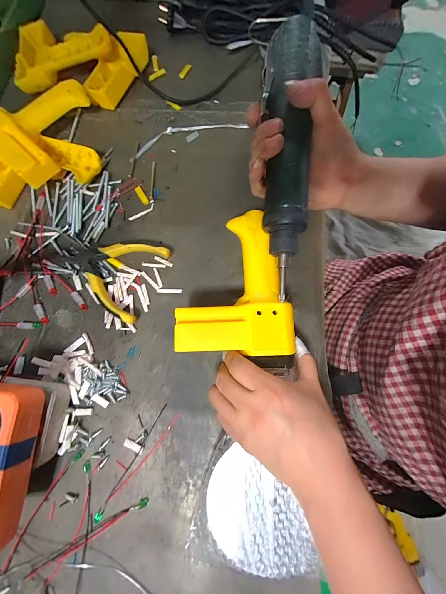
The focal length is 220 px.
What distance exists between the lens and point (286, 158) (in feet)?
0.628

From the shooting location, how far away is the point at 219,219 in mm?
292

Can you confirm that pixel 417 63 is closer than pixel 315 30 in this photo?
No

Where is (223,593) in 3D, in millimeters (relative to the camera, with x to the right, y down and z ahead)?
(1, 272, 201)

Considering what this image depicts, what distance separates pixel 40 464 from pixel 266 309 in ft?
0.868

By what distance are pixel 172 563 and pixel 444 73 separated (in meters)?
2.257

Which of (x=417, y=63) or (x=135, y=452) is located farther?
(x=417, y=63)

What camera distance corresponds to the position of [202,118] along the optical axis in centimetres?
32.6

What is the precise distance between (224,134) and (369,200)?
0.223 meters

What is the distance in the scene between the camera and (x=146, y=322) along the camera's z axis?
261 millimetres

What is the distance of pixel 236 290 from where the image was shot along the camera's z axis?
0.265 m

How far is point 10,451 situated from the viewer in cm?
18.1

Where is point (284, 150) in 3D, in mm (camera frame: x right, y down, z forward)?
(54, -128, 191)

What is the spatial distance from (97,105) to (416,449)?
58.9cm

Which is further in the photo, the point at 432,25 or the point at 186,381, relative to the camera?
the point at 432,25

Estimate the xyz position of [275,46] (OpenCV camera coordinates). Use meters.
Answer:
(0.047, -0.227, 0.198)

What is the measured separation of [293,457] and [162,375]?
0.149 m

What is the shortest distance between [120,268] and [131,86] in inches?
11.42

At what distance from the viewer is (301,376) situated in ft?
0.668

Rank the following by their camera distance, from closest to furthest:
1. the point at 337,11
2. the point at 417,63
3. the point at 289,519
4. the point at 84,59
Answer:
the point at 289,519
the point at 84,59
the point at 337,11
the point at 417,63

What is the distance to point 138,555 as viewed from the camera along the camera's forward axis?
8.35 inches

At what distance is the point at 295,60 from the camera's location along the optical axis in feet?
0.630

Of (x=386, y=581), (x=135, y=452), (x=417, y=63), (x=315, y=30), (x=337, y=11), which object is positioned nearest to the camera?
(x=386, y=581)
